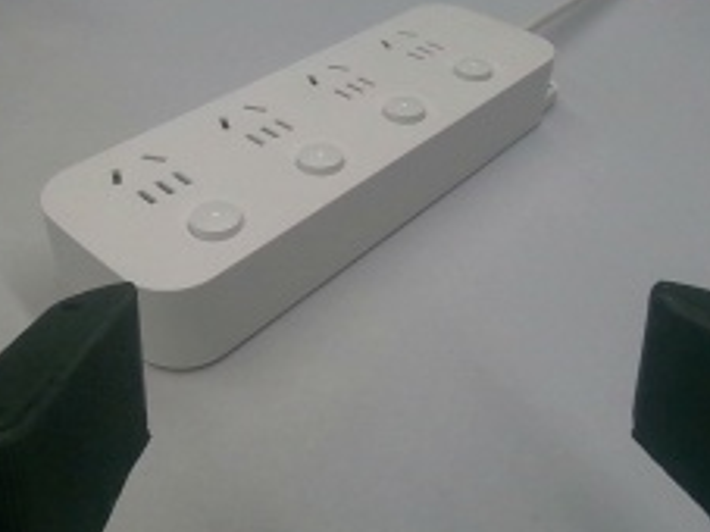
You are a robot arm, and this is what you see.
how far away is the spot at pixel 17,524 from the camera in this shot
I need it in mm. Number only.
62

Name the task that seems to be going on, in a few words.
possibly pressing a switch or gripping the power strip

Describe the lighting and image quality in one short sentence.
The image is dim, soft and slightly blurry, with muted greyish light.

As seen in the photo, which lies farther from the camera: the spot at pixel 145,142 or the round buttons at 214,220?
spot at pixel 145,142

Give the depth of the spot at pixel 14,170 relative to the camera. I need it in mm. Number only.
245

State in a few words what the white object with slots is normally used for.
powering several electrical devices

